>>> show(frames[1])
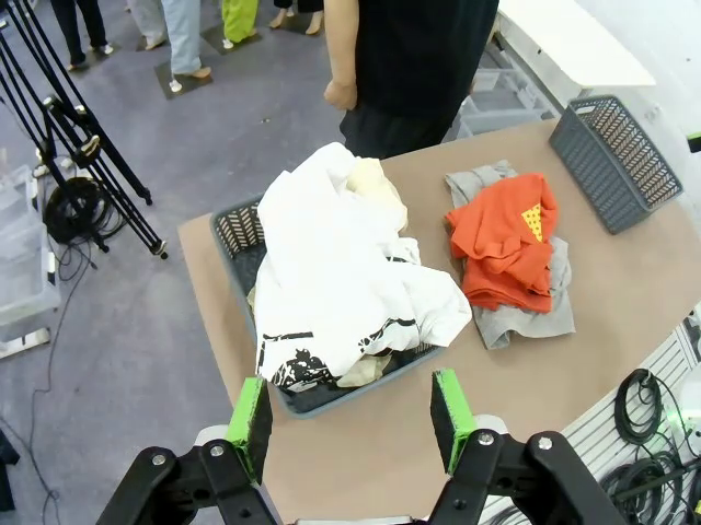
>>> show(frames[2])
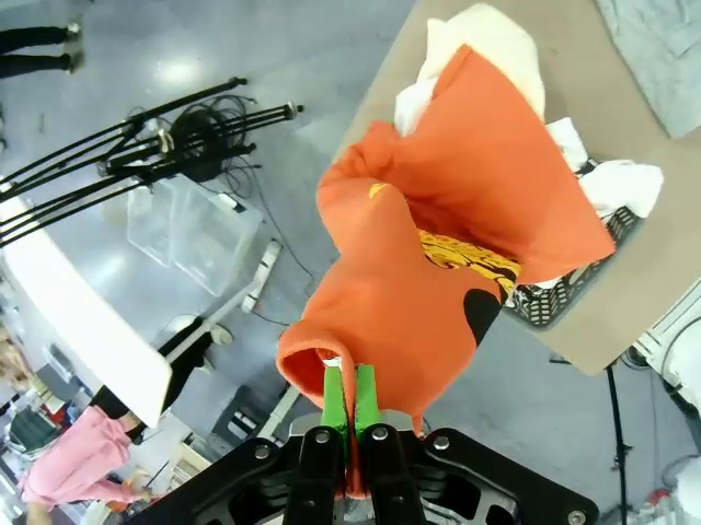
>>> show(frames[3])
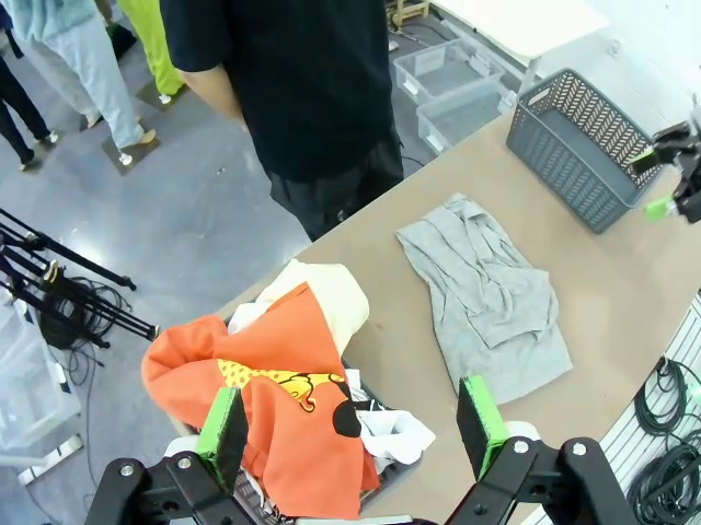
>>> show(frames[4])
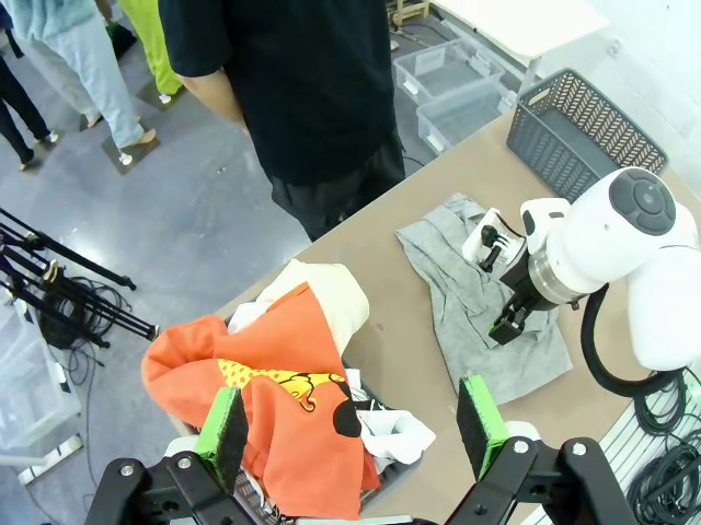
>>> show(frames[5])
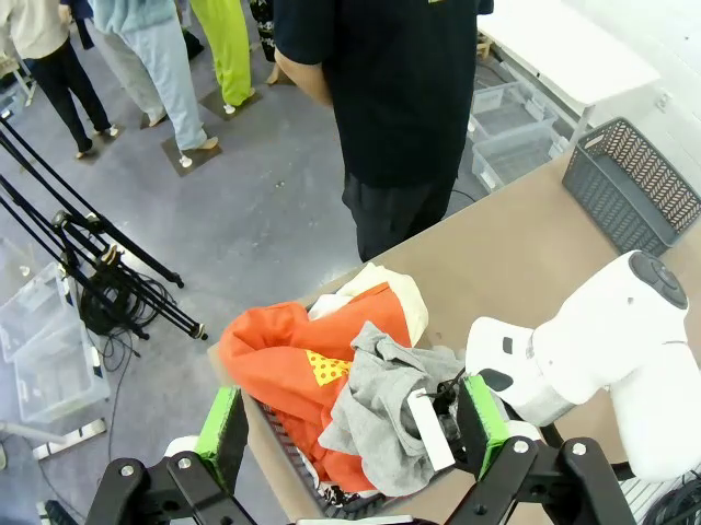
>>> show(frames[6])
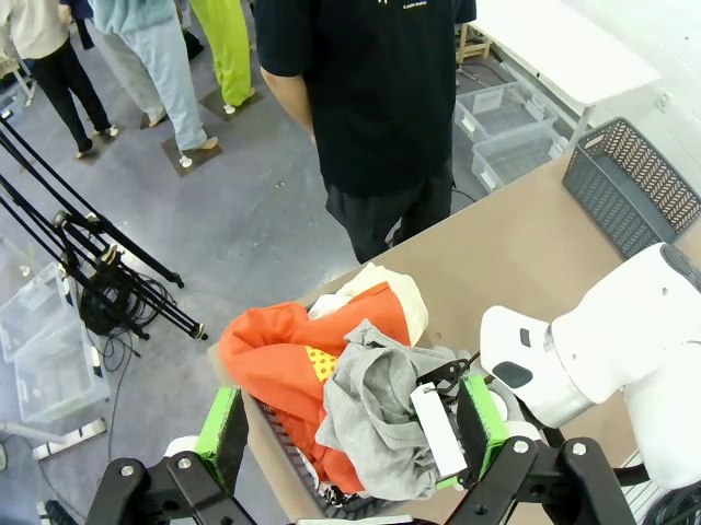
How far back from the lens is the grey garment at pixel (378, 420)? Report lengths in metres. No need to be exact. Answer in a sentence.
From where the picture was taken, the grey garment at pixel (378, 420) is about 0.39 m away.
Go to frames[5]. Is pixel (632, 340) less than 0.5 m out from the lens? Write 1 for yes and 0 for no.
1
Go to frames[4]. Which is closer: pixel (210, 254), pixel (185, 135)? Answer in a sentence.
Of pixel (210, 254) and pixel (185, 135), the shallower in depth is pixel (210, 254).
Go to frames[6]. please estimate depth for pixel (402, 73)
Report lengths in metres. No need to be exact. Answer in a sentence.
Relative to the camera, pixel (402, 73) sits at a depth of 0.66 m.
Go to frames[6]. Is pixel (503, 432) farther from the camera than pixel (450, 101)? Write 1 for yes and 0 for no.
0
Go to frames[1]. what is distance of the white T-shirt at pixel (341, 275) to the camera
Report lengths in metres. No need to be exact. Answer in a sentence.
The white T-shirt at pixel (341, 275) is at a depth of 0.46 m.
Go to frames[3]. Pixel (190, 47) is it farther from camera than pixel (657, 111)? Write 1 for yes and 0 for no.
0
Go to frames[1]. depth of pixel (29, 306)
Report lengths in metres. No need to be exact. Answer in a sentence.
From where the picture was taken, pixel (29, 306) is about 1.27 m away.
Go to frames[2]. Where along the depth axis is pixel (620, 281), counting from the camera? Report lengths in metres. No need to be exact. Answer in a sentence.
The photo places pixel (620, 281) at a depth of 0.51 m.
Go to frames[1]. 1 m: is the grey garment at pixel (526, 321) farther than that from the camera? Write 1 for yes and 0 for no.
0
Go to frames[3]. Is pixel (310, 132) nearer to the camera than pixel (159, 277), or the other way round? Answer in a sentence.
Of pixel (159, 277) and pixel (310, 132), the one in front from the camera's view is pixel (310, 132).
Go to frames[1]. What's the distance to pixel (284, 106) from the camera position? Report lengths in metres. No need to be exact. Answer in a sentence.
Looking through the camera, pixel (284, 106) is about 1.93 m away.
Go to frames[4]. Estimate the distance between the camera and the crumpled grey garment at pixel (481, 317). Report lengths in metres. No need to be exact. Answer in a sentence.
The crumpled grey garment at pixel (481, 317) lies at roughly 0.60 m from the camera.
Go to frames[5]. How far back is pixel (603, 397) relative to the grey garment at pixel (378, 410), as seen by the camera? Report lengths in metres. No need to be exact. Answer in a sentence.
Along the optical axis, pixel (603, 397) is offset behind the grey garment at pixel (378, 410) by 0.20 m.
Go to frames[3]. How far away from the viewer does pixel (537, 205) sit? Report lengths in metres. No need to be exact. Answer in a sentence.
The camera is separated from pixel (537, 205) by 0.70 m.
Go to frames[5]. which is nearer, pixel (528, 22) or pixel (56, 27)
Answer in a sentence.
Comparing pixel (528, 22) with pixel (56, 27), the nearer to the camera is pixel (528, 22).
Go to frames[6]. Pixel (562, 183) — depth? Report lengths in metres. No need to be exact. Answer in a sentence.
Looking through the camera, pixel (562, 183) is about 0.79 m away.
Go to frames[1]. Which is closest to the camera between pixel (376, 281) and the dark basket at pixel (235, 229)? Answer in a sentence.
Checking pixel (376, 281) against the dark basket at pixel (235, 229), the one with less depth is pixel (376, 281).
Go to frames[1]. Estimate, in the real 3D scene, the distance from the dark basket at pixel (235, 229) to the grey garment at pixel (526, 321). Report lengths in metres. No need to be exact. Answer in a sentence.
Measured in 3D, the distance from the dark basket at pixel (235, 229) to the grey garment at pixel (526, 321) is 0.49 m.
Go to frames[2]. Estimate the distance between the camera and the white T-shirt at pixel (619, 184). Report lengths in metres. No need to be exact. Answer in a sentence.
Measured from the camera, the white T-shirt at pixel (619, 184) is 0.33 m away.
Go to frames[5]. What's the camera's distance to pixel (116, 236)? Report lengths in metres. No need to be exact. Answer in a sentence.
Pixel (116, 236) appears at a camera distance of 1.24 m.
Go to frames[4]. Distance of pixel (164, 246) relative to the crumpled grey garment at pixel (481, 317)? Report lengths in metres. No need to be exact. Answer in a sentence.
The actual distance between the crumpled grey garment at pixel (481, 317) and pixel (164, 246) is close to 1.52 m.
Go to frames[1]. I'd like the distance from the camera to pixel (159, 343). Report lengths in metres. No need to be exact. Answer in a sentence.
The z-distance from the camera to pixel (159, 343) is 1.40 m.
